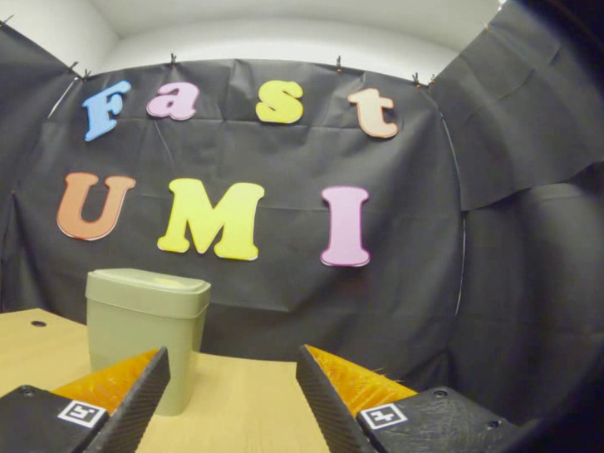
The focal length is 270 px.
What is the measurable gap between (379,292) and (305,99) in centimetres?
89.7

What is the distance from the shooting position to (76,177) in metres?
0.771

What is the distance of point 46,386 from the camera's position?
0.758 ft

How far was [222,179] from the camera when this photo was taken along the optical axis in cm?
93.8

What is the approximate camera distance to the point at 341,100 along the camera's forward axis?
3.293 feet

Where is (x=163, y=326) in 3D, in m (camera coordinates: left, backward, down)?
(0.205, -0.338, 0.176)

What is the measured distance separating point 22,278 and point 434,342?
169.6 centimetres

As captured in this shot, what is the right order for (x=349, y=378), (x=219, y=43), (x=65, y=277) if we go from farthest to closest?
(x=219, y=43)
(x=65, y=277)
(x=349, y=378)

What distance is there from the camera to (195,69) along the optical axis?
1009 millimetres

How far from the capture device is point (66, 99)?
0.799m

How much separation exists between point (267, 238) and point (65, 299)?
0.828 meters

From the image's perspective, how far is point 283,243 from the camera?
888 mm

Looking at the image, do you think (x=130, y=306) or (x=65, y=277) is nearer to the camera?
(x=130, y=306)

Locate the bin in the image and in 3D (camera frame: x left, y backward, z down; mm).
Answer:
(144, 343), at (240, -326, 215)

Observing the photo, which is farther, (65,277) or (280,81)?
(280,81)

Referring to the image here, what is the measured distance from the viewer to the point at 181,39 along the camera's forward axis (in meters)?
1.070

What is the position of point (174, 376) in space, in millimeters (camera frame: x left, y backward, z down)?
(199, -343, 294)

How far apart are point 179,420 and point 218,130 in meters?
1.086
